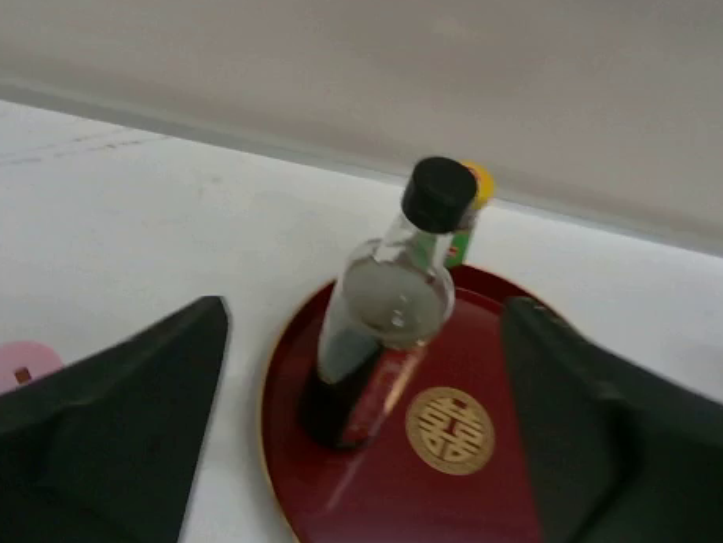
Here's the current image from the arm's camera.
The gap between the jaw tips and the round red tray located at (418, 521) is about 32.5 cm.
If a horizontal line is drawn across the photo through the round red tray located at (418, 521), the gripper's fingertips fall above it.
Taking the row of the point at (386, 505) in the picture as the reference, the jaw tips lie above it.
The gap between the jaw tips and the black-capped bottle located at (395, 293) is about 17.4 cm.
